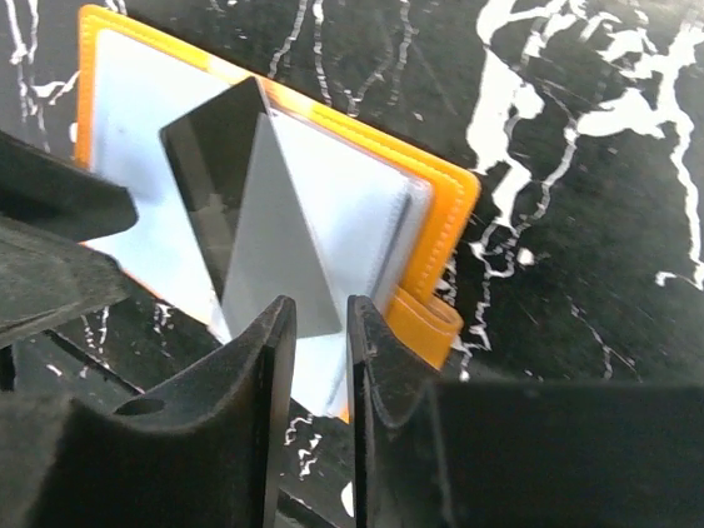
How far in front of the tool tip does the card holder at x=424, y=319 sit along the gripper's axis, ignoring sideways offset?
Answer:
Estimated 0.5 centimeters.
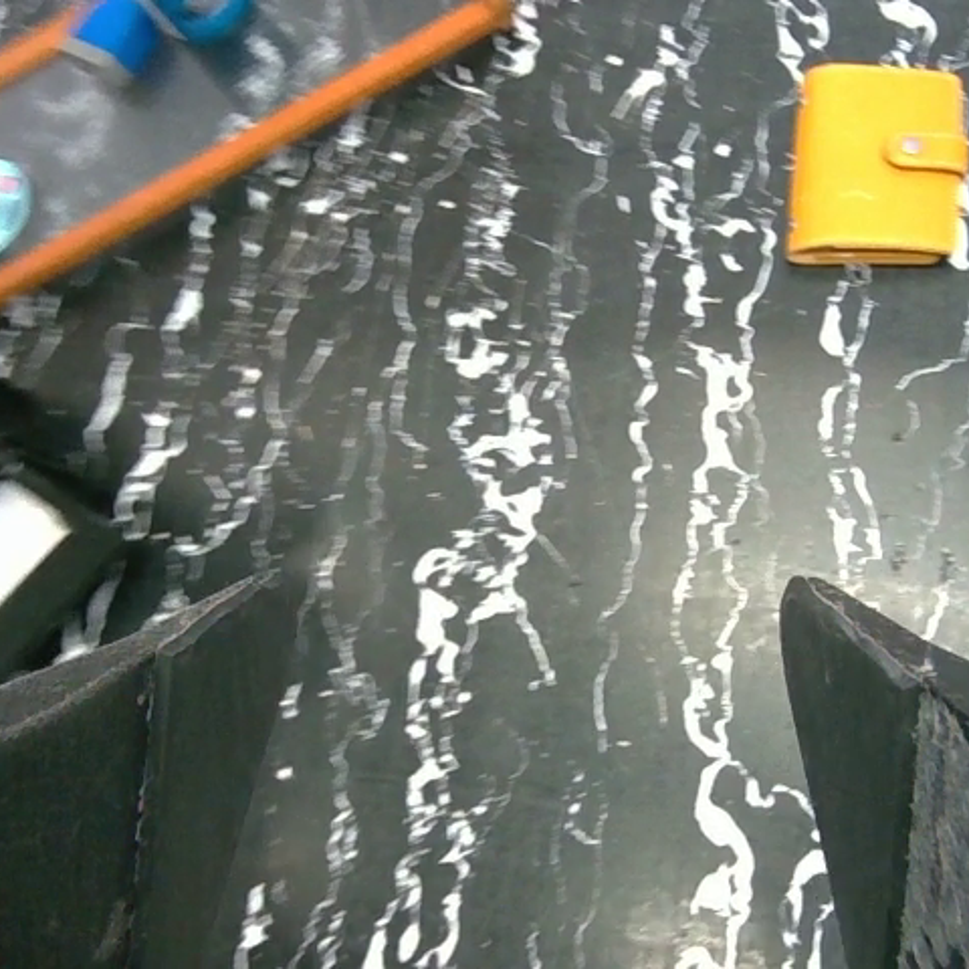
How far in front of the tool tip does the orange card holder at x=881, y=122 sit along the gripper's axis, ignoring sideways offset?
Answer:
Estimated 33.1 centimeters.
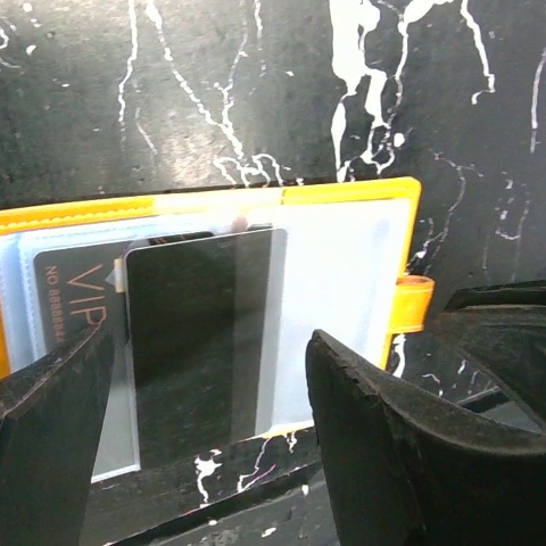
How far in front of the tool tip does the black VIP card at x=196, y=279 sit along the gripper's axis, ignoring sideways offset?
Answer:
Estimated 2.0 centimeters.
